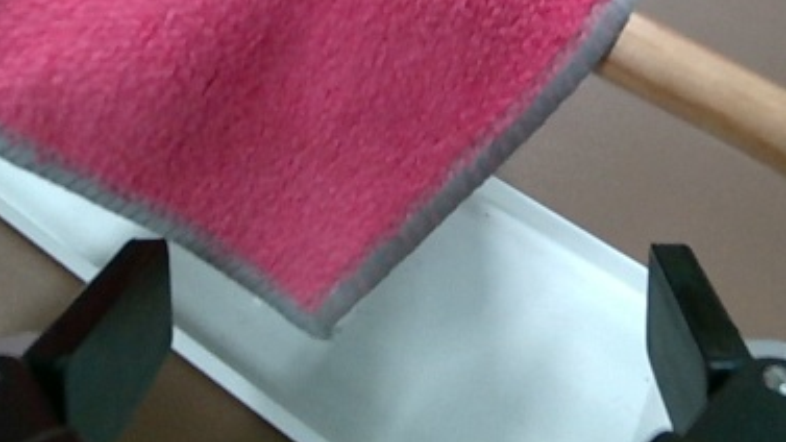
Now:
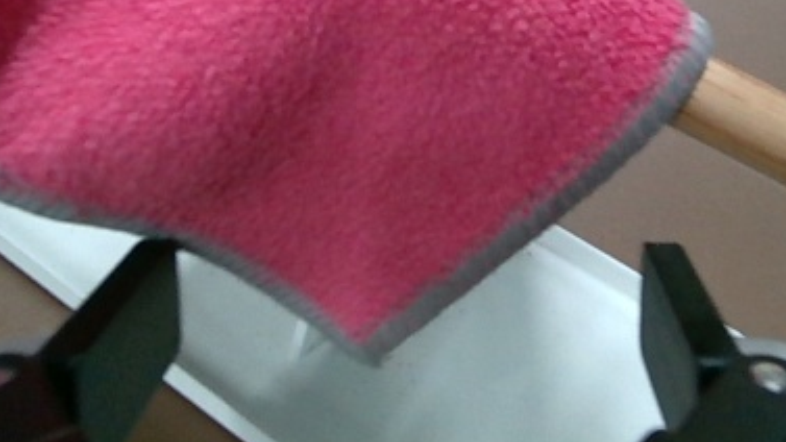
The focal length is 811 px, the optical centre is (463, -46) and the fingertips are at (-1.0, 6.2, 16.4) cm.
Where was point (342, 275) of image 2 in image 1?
[293, 241]
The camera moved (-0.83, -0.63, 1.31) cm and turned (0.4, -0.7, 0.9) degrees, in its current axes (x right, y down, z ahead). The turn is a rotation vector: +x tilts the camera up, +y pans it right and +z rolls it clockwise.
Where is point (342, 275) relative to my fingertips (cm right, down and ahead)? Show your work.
Same point in image 1: (293, 241)
Lens distortion: small
Corrected for the turn = (293, 241) rotated by (-0.4, 0.7, -0.9) degrees = (307, 249)
Shift in x = 307 - 342 = -35 px
Pixels from centre = 307 - 463 = -156 px
Depth = (focal length * move right - pixels from centre * move ahead) / shift = (811 * (-0.83) - (-156) * 1.31) / (-35) = (-673.13 - (-204.36)) / (-35) = -468.77 / (-35) = 13.4 cm
Right of the camera = (x - centre x) * depth / focal length = (342 - 463) * 13.4 / 811 = -2.0 cm
Down from the camera = (y - centre y) * depth / focal length = (275 - (-46)) * 13.4 / 811 = 5.3 cm
From the fingertips = (right, down, depth) - fingertips = (-2.0, 5.3, 13.4) - (-1.0, 6.2, 16.4) = (-1.0, -0.9, -3.0) cm
Between the fingers? maybe
